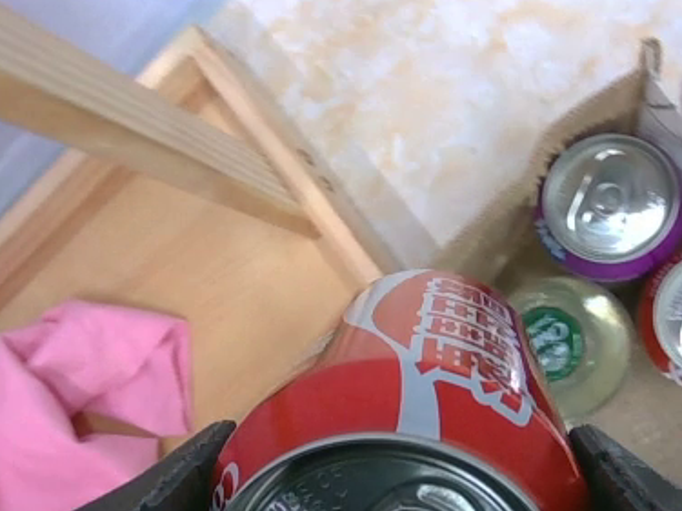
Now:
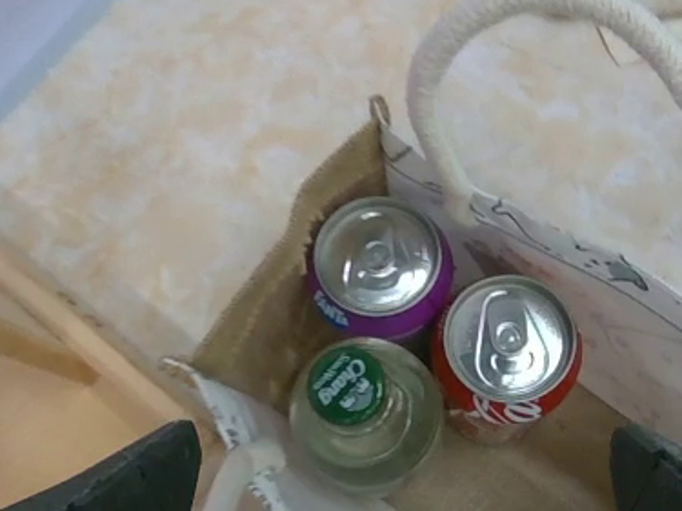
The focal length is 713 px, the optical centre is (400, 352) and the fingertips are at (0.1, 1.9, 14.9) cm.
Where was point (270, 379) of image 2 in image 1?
[475, 280]
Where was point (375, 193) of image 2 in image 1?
[624, 132]
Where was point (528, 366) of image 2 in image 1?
out of view
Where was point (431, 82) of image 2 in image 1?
out of view
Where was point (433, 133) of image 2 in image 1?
out of view
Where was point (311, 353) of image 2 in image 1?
[521, 266]
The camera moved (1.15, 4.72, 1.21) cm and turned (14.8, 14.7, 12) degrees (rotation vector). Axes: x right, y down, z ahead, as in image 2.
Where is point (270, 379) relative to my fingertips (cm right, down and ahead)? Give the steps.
Same point in image 1: (475, 280)
Lens distortion: small
Without the rotation = (475, 280) rotated by (-14.8, -14.7, -12) degrees = (294, 470)
Disparity in y = 470 - 379 = 91 px
Pixels from centre = 470 - 352 = 118 px
Depth = (focal length * move down - pixels from centre * move ahead) / disparity = (713 * 4.72 - 118 * 1.21) / 91 = (3365.36 - 142.78) / 91 = 3222.58 / 91 = 35.4 cm
Right of the camera = (x - centre x) * depth / focal length = (270 - 400) * 35.4 / 713 = -6.5 cm
Down from the camera = (y - centre y) * depth / focal length = (379 - 352) * 35.4 / 713 = 1.3 cm
From the fingertips = (right, down, depth) - fingertips = (-6.5, 1.3, 35.4) - (0.1, 1.9, 14.9) = (-6.6, -0.6, 20.5) cm
Between the fingers? no
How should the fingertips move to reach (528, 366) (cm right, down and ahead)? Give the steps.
Same point in image 1: out of view, so can't triangulate
Estimated depth: about 28.9 cm
Right of the camera = (x - centre x) * depth / focal length = (528 - 400) * 28.9 / 713 = 5.2 cm
Down from the camera = (y - centre y) * depth / focal length = (366 - 352) * 28.9 / 713 = 0.6 cm
From the fingertips = (right, down, depth) - fingertips = (5.2, 0.6, 28.9) - (0.1, 1.9, 14.9) = (5.1, -1.3, 14.0) cm
Between the fingers? no
